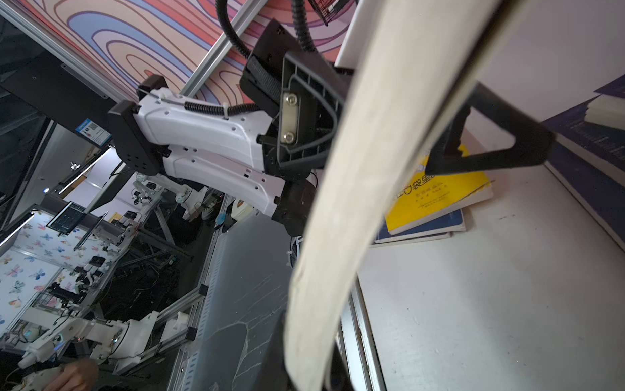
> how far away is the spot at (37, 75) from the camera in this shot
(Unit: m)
About 0.543 metres.
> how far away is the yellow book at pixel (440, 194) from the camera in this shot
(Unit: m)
About 0.331 metres.
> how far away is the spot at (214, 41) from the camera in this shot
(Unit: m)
About 0.525 metres.
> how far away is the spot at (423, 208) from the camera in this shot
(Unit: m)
About 0.340 metres.
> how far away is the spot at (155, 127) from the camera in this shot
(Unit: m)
About 0.288 metres.
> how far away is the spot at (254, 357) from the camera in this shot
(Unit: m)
About 0.440 metres.
